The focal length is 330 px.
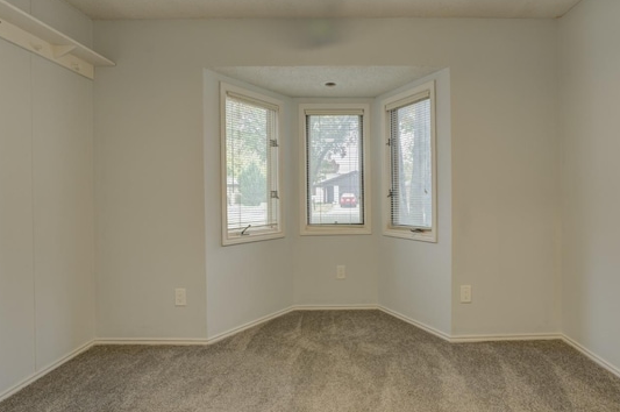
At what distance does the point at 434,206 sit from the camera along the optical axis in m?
2.63

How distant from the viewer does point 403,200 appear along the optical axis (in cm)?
304

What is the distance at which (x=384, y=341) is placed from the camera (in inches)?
100

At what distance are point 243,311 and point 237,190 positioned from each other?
1024 millimetres

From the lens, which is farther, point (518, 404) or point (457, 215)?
point (457, 215)

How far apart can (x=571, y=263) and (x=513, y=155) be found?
899 mm

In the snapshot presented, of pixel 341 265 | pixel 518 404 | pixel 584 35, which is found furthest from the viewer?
pixel 341 265

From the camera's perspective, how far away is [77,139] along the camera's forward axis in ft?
8.25

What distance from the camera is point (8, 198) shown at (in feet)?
6.62

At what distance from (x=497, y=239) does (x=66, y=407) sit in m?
2.94

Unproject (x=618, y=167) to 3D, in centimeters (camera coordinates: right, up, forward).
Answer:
(190, 24, 193)

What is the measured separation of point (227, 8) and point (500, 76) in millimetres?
2117

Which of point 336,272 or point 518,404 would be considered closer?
point 518,404

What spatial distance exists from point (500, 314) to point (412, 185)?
124cm

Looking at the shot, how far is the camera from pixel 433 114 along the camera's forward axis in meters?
2.61

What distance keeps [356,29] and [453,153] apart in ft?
3.95

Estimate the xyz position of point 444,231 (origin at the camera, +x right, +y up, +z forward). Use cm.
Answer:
(106, -19, 256)

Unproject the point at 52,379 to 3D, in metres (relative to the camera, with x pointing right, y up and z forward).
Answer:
(-1.59, -1.07, 2.21)

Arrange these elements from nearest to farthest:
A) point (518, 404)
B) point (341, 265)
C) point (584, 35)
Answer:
point (518, 404), point (584, 35), point (341, 265)

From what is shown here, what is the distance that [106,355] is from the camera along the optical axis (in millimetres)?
2502

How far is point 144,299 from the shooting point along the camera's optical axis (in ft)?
8.74

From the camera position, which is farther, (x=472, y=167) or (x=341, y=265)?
(x=341, y=265)

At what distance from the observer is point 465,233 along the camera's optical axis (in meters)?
2.50
